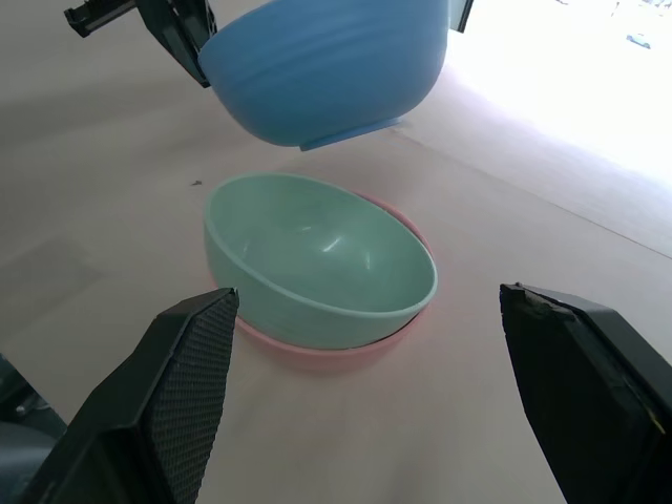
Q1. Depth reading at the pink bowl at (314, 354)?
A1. 23.4 cm

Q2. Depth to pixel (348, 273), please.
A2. 27.8 cm

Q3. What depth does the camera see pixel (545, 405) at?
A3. 7.8 cm

